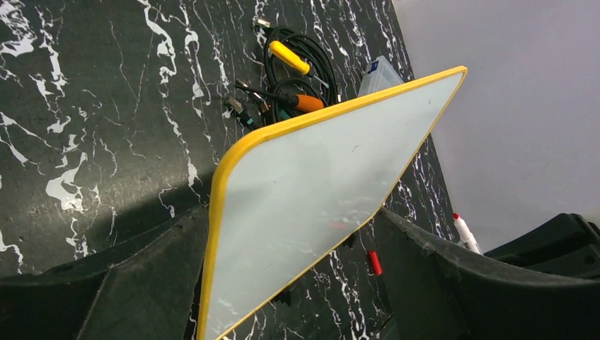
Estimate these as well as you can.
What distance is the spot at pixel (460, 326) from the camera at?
It's about 0.070 meters away.

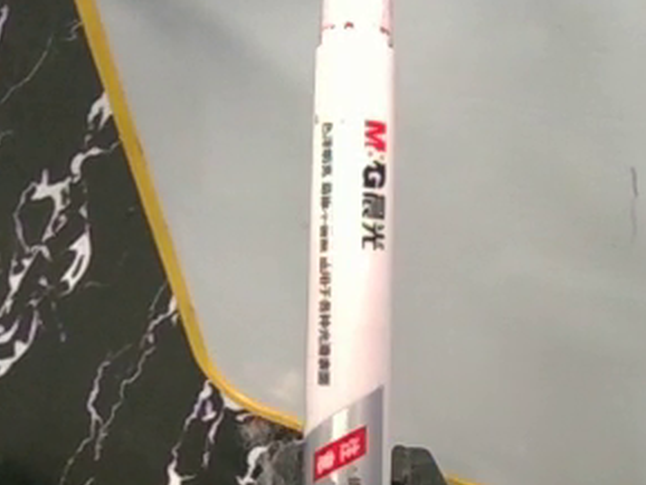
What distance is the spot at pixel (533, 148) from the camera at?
It's about 0.228 meters away.

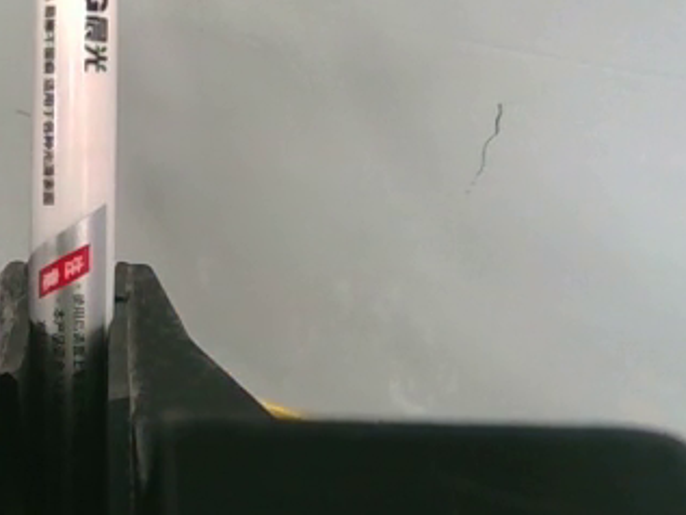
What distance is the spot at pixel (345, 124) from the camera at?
It's about 0.172 meters away.

